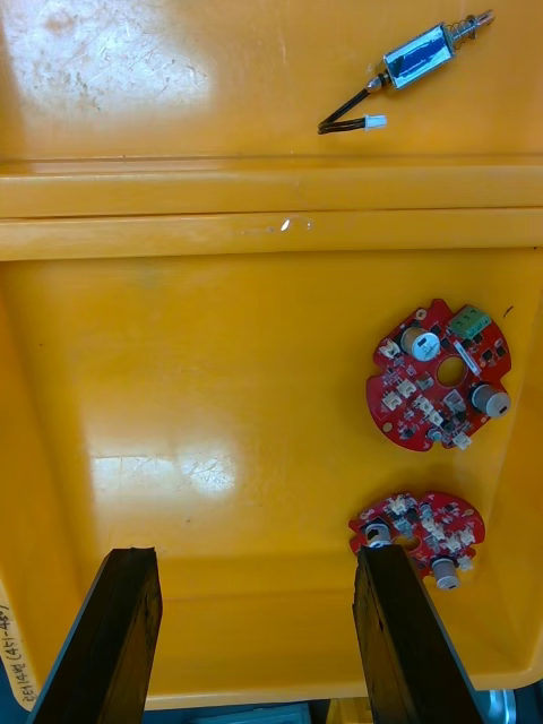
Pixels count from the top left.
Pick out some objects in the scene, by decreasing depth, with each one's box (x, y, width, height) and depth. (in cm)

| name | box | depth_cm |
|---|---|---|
| red circuit board | [348, 492, 137, 85] | 30.0 |
| red circuit board | [367, 299, 144, 152] | 26.3 |
| yellow plastic bin | [0, 0, 543, 708] | 24.2 |
| small metal solenoid | [318, 10, 176, 125] | 19.5 |

